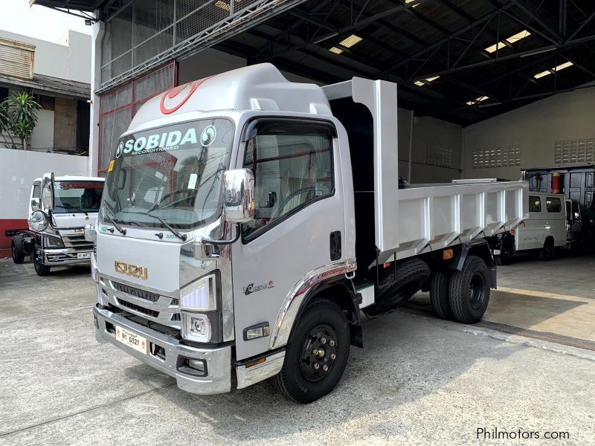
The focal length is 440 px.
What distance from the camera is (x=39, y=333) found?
5473 millimetres

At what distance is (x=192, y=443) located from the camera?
2959 millimetres

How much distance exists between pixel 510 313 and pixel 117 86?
1213 cm

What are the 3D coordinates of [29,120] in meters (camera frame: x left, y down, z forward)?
(9.60, -3.69, 15.91)

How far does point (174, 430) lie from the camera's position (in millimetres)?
3119

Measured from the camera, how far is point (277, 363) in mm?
3123

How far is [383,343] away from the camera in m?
5.05

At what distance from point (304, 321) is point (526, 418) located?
70.9 inches

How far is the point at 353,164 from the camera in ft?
13.8

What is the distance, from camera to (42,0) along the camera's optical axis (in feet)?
43.9

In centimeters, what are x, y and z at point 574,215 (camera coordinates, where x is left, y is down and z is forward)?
(-934, -24, 1498)

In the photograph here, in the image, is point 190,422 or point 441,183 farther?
point 441,183

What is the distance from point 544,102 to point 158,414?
76.5 feet

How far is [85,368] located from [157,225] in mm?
2114

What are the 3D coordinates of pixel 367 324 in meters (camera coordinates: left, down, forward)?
(-0.90, 1.31, 5.74)

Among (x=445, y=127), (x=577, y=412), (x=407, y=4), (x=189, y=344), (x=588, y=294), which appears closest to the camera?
(x=189, y=344)

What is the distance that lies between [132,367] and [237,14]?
6.98 metres

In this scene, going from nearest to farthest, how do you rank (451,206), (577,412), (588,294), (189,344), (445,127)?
1. (189,344)
2. (577,412)
3. (451,206)
4. (588,294)
5. (445,127)

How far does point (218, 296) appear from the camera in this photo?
2.79 m

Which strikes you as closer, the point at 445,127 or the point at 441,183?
the point at 441,183

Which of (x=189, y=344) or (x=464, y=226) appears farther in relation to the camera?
(x=464, y=226)

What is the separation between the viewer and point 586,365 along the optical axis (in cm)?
439

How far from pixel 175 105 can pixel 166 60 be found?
8.26m
